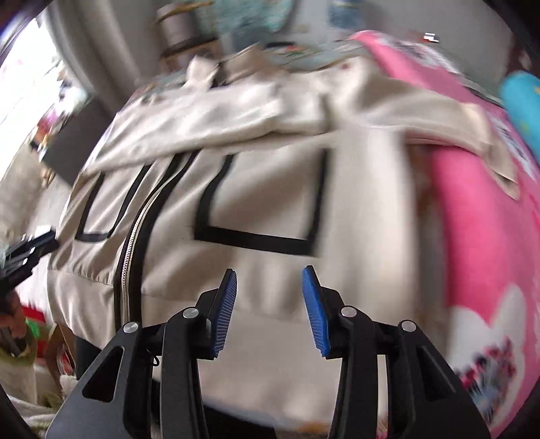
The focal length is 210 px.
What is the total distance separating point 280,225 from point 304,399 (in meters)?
0.156

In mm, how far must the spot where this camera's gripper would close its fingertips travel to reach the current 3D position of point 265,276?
39

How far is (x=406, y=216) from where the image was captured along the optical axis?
0.487 ft

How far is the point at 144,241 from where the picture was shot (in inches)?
7.11

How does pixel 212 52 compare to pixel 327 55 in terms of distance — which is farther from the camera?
pixel 212 52

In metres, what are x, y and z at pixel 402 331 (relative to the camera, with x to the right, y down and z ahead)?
(0.054, 0.043, 0.062)

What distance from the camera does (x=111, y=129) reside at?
328mm

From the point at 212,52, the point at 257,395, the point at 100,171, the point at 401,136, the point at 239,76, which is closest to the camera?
the point at 257,395

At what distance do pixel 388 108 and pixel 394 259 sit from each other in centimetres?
23.2

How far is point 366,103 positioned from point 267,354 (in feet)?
1.066

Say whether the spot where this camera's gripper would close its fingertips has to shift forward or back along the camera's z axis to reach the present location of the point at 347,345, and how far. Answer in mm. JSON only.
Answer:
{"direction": "back", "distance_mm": 66}

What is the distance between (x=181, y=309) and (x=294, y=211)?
0.137m

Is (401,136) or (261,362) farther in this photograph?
(401,136)

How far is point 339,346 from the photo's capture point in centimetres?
6.5

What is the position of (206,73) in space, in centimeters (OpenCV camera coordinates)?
(-12.5, -30.4, 33.0)

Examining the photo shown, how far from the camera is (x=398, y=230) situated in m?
0.149

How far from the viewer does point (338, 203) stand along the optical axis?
191mm

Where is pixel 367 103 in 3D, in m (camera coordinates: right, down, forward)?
(0.145, -0.174, 0.240)

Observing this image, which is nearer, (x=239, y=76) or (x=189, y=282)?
(x=189, y=282)

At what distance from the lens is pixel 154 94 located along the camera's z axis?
14.72 inches

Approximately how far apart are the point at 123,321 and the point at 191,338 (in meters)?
0.160

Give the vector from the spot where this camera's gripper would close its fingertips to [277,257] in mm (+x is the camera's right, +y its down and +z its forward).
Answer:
(8, -8, 45)

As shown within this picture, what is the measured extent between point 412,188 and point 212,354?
222 mm

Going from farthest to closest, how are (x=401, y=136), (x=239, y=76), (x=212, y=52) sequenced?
(x=212, y=52) > (x=239, y=76) > (x=401, y=136)

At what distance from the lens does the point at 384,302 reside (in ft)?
0.456

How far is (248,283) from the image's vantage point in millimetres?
166

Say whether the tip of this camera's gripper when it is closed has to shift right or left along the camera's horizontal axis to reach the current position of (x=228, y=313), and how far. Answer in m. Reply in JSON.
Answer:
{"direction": "left", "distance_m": 0.020}
